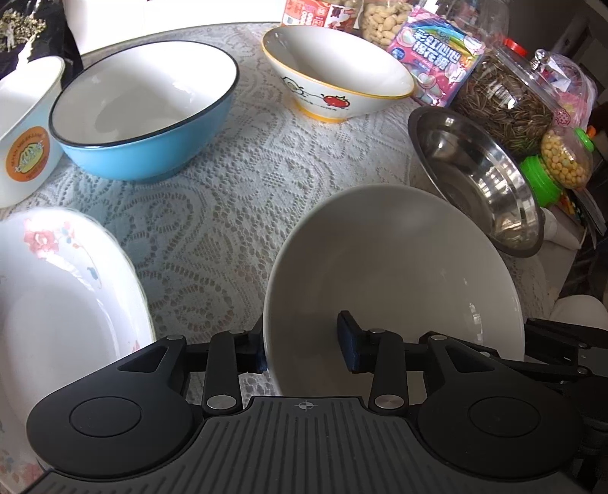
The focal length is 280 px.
range to the spot at pixel (167,327):
6.0in
depth order the spot at pixel (238,201) vs the spot at pixel (233,51) - farther:
The spot at pixel (233,51)
the spot at pixel (508,244) compared to the spot at pixel (436,70), nearer:
The spot at pixel (508,244)
range to the spot at pixel (229,290):
6.7in
measured depth of the spot at pixel (102,266):
5.2in
point-to-point distance the spot at pixel (508,244)–the spot at pixel (233,51):
15.6in
